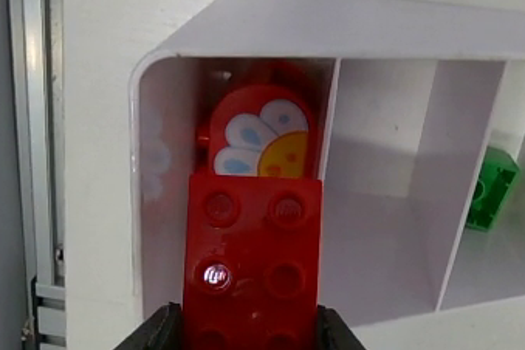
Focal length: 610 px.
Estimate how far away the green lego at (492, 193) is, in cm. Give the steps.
True span ≈ 3.6 cm
Endpoints: (482, 229), (505, 152)
Span in the image = √((505 - 482)² + (229 - 152)²) = 80 px
Distance from the camera = focal length × true span / span in the image = 610 × 3.6 / 80 = 27.4 cm
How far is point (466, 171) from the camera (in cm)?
20.2
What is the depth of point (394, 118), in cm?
27.5
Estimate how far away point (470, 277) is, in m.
0.240
